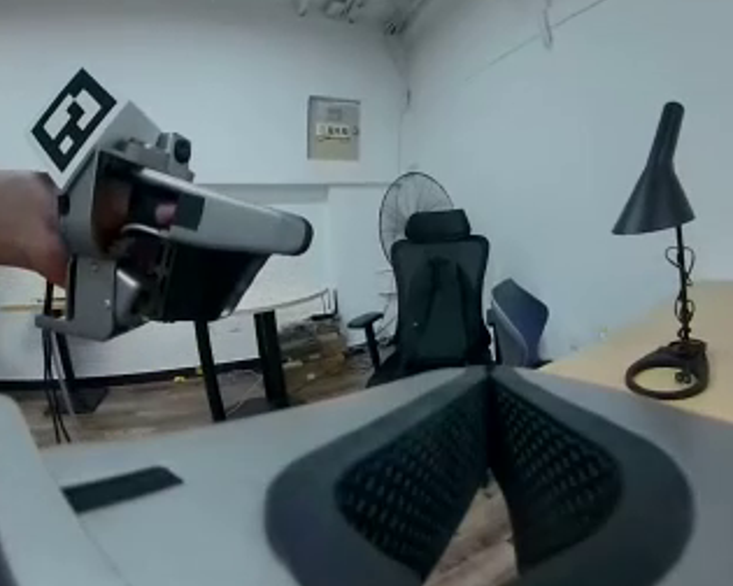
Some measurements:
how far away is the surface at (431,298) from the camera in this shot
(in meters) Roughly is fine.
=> 1.63 meters from the camera.
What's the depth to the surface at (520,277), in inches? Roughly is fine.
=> Estimated at 77 inches.
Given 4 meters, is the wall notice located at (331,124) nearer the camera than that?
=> Yes.
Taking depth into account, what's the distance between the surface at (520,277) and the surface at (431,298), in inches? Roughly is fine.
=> Just about 27 inches.
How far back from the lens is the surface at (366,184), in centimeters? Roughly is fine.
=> 310 centimeters or so.
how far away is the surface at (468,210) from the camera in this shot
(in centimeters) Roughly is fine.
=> Maybe 235 centimeters.
